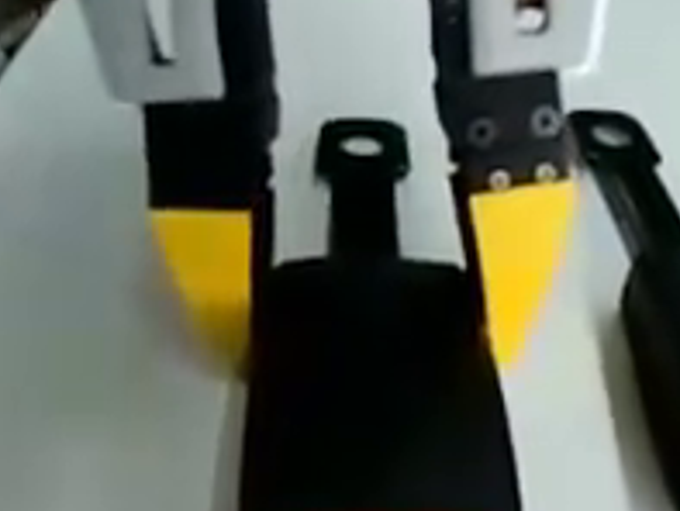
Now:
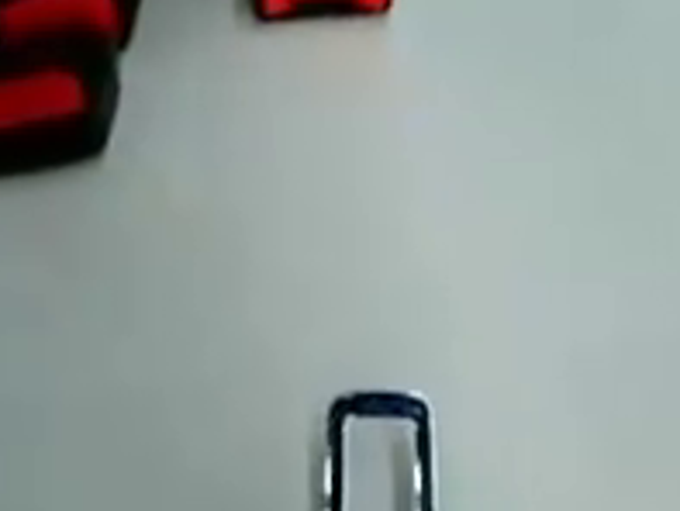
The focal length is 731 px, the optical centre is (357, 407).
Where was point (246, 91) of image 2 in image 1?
out of view
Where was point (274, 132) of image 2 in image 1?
out of view
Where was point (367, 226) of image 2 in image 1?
out of view
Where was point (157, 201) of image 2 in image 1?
out of view
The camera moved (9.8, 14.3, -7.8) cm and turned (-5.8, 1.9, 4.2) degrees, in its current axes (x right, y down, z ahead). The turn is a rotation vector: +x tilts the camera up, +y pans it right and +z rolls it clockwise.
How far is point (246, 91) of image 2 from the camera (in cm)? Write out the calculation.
Match in image 1: out of view, so can't triangulate
Estimated depth: about 21.4 cm
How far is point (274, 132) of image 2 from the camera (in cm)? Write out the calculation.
Match in image 1: out of view, so can't triangulate
Estimated depth: about 20.5 cm
